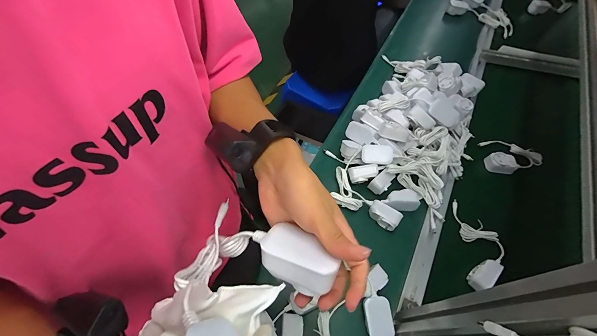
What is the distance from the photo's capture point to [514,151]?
0.757 metres

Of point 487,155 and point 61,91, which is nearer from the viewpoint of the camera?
point 61,91

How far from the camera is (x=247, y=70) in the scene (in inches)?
14.43

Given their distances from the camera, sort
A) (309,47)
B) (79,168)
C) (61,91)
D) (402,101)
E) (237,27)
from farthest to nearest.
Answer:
(309,47), (402,101), (237,27), (79,168), (61,91)

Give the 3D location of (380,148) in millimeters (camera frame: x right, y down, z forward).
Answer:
(195, -47, 671)

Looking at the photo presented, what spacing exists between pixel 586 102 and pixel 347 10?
0.914 metres

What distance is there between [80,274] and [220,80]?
0.842 ft

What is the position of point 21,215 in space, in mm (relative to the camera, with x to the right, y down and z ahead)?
(-196, 34, 200)

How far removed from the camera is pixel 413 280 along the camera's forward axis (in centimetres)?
59.1

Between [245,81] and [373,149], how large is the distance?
398mm

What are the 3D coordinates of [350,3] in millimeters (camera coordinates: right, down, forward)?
(197, -621, 1069)

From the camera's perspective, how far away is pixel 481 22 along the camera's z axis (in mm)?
1059

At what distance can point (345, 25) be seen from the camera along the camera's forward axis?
3.700ft

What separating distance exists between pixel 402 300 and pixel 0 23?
639 mm

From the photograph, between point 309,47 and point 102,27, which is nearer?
point 102,27

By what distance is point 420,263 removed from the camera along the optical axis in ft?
1.993

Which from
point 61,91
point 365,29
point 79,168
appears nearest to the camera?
point 61,91

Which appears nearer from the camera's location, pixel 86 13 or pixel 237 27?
pixel 86 13

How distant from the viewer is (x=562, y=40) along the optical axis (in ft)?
3.759

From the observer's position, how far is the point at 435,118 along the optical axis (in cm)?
68.4

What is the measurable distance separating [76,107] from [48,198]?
0.077 metres

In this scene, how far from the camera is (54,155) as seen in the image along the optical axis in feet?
0.634

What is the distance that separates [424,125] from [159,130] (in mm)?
638
